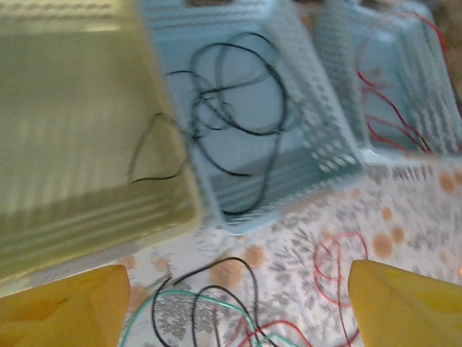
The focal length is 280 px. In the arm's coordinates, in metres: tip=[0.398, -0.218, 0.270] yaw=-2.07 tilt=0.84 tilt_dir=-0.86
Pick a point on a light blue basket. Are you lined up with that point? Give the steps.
Light blue basket: pixel (320, 158)
Where the gripper would land if lowered vertically: (156, 270)
Offset right in the image ≈ 0.218 m
Offset up in the image ≈ 0.152 m
Image right, in the arm's axes = (cos(yaw), sin(yaw)) = (cos(-2.07), sin(-2.07)) = (-0.479, -0.878)
Image up, in the arm's axes = (-sin(yaw), cos(yaw)) = (0.878, -0.479)
Move = offset right × image right + offset up × image up = 0.218 × (-0.479, -0.878) + 0.152 × (0.878, -0.479) = (0.029, -0.264) m
New position = tip + move = (0.398, -0.218) + (0.029, -0.264) = (0.427, -0.482) m
Length of the move = √(0.029² + (-0.264)²) = 0.266 m
Lined up (within 0.02 m)? 0.266 ≥ 0.02, so no
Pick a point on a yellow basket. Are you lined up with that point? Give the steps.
Yellow basket: pixel (82, 84)
Where the gripper would land if lowered vertically: (156, 270)
Offset right in the image ≈ -0.105 m
Offset up in the image ≈ 0.211 m
Image right, in the arm's axes = (cos(yaw), sin(yaw)) = (cos(-2.07), sin(-2.07)) = (-0.479, -0.878)
Image up, in the arm's axes = (-sin(yaw), cos(yaw)) = (0.878, -0.479)
Move = offset right × image right + offset up × image up = -0.105 × (-0.479, -0.878) + 0.211 × (0.878, -0.479) = (0.236, -0.009) m
New position = tip + move = (0.398, -0.218) + (0.236, -0.009) = (0.634, -0.227) m
Length of the move = √(0.236² + (-0.009)²) = 0.236 m
Lined up (within 0.02 m)? 0.236 ≥ 0.02, so no
